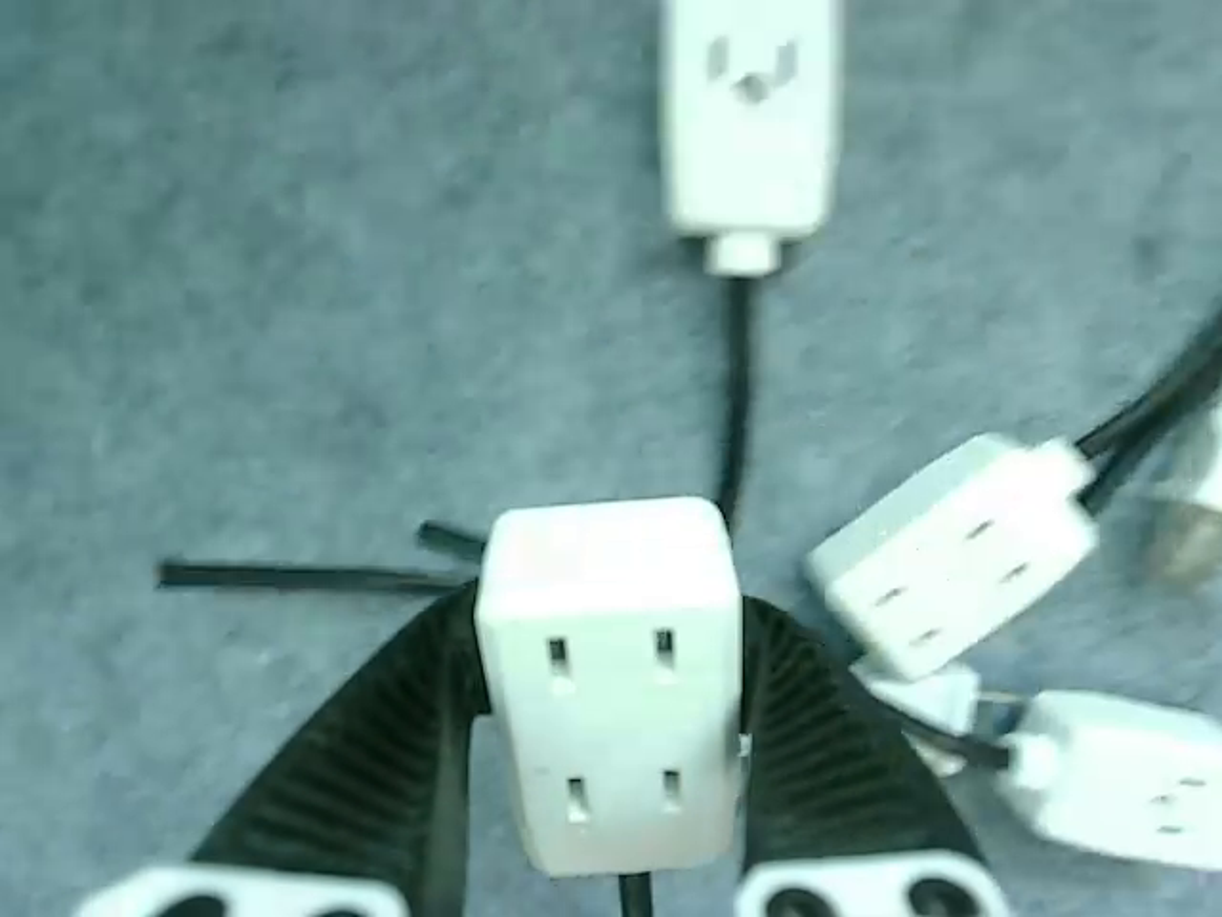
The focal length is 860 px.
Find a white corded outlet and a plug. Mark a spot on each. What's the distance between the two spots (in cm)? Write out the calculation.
White corded outlet: pixel (608, 610), depth ≈ 10.3 cm
Plug: pixel (961, 549), depth ≈ 16.8 cm
Difference across the image ≈ 6.7 cm
Depth difference = 16.8 - 10.3 = 6.5 cm
Distance = sqrt(difference across the image^2 + depth difference^2) = sqrt(6.7^2 + 6.5^2) = 9.3 cm
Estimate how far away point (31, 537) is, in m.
0.19
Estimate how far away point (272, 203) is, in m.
0.17
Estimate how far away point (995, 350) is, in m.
0.18
